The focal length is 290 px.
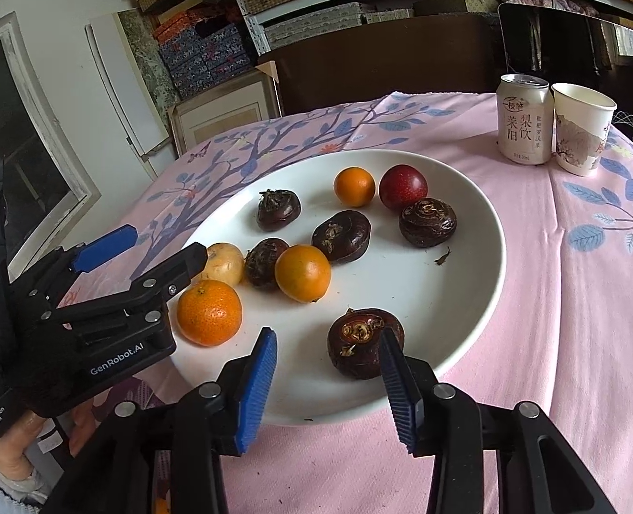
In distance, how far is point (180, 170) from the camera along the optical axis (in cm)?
54.9

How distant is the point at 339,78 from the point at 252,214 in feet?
3.015

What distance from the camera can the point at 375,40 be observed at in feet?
2.658

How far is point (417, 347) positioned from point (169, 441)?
131 millimetres

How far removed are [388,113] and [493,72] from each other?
0.685 meters

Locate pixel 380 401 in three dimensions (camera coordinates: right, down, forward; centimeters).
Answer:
(2.7, 6.1, 11.3)

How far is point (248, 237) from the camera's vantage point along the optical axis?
0.918 ft

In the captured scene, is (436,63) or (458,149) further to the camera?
(436,63)

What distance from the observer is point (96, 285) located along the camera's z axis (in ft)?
1.107

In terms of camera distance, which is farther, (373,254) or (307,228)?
(307,228)

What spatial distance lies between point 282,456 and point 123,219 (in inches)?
19.99

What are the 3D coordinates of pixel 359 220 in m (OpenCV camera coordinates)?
(0.031, -0.027, 0.213)

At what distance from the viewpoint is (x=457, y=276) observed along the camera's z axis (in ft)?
0.566

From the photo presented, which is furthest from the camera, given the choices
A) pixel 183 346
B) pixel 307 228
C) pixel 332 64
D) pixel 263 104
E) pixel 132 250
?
pixel 263 104

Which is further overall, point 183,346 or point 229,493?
point 183,346

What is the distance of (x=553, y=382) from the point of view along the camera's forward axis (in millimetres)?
110

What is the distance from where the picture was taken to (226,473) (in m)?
0.135

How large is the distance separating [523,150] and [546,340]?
20.4 centimetres

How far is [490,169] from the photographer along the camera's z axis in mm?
253

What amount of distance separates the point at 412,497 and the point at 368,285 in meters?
0.137

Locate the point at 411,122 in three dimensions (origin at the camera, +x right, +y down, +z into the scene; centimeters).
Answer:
(13.2, -19.0, 36.8)

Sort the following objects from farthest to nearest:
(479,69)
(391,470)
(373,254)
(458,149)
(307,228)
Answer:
(479,69) → (458,149) → (307,228) → (373,254) → (391,470)

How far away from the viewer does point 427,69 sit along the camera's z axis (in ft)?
2.659
